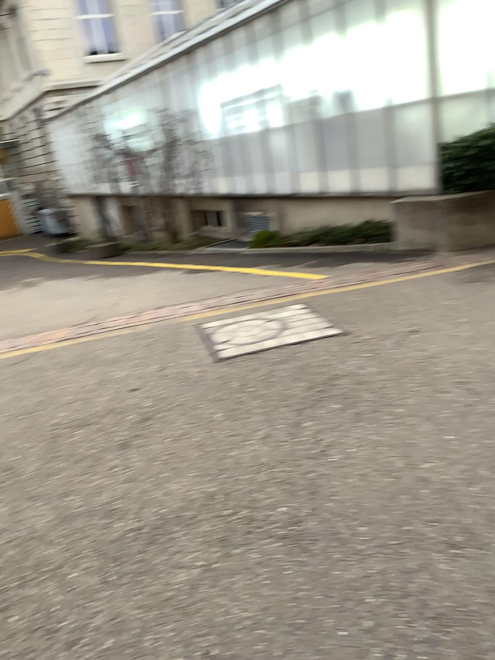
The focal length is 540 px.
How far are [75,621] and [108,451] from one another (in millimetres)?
1253

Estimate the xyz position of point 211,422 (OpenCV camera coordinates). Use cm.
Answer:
(-21, 61, 333)

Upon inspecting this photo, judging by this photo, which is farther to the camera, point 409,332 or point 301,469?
point 409,332

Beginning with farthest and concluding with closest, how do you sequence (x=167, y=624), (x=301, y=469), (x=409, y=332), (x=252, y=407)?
(x=409, y=332) → (x=252, y=407) → (x=301, y=469) → (x=167, y=624)

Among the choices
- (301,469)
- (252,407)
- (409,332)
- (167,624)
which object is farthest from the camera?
(409,332)

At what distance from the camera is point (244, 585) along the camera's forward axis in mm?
2033

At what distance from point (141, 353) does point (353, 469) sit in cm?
257

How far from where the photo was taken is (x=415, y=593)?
188 cm

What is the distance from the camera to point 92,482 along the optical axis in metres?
2.87

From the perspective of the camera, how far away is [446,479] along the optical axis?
247 cm

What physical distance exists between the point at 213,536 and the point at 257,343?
2370mm

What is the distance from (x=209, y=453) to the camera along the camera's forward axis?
2982 mm

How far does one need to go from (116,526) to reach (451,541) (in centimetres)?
143

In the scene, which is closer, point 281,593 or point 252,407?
point 281,593

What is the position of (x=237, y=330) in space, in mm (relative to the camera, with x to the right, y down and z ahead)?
(-83, 66, 4973)

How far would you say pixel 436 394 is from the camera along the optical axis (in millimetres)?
3281

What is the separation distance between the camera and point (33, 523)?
2.59 metres

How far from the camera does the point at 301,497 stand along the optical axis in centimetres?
249

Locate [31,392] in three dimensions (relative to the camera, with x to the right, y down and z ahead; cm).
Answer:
(-168, 54, 425)

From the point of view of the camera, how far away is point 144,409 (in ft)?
11.9

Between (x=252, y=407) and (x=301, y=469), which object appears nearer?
(x=301, y=469)

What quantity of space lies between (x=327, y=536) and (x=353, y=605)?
0.37 m

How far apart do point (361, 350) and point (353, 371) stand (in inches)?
15.6
